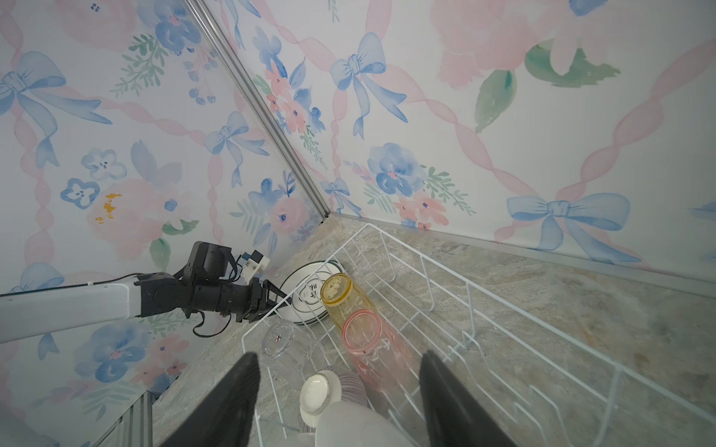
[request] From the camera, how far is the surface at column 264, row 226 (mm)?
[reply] 843 mm.
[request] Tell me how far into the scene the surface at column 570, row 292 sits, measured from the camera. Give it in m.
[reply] 0.365 m.
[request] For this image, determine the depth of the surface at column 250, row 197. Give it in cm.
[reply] 80.0 cm.
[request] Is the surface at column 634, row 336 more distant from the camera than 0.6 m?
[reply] Nope.
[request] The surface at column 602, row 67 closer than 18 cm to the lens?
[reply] Nope.
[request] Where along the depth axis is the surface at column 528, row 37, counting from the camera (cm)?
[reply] 29.0 cm.
